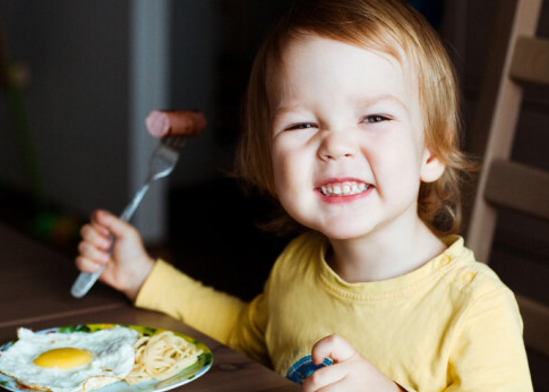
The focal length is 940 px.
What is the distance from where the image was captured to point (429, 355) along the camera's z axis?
988mm

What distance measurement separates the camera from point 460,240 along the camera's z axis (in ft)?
3.48

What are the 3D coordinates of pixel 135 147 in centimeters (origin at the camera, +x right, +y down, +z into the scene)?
(-57, -20, 387)

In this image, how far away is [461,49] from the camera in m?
2.24

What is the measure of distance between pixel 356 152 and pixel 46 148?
373cm

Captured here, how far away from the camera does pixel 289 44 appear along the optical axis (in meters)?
1.02

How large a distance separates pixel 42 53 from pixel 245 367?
375 cm

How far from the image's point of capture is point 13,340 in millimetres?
1016

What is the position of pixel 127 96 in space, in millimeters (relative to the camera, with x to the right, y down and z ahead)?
(-599, -403, 3854)

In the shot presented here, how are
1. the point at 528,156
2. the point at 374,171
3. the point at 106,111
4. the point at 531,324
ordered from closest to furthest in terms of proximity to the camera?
1. the point at 374,171
2. the point at 531,324
3. the point at 528,156
4. the point at 106,111

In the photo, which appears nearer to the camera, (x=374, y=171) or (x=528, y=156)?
(x=374, y=171)

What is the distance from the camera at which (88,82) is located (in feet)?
13.5

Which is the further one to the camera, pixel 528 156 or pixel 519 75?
pixel 528 156

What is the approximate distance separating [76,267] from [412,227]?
469 millimetres

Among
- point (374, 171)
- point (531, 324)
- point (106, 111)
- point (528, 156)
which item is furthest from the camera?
point (106, 111)

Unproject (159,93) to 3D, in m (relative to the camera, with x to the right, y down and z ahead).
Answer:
(-0.47, -0.42, 3.88)

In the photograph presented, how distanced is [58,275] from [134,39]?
2642 mm

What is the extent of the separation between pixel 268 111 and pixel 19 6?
3770 millimetres

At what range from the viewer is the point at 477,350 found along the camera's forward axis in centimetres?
93

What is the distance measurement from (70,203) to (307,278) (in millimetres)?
3357

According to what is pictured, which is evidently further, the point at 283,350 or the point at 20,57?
the point at 20,57

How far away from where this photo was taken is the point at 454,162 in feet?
3.77

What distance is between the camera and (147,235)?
390 cm
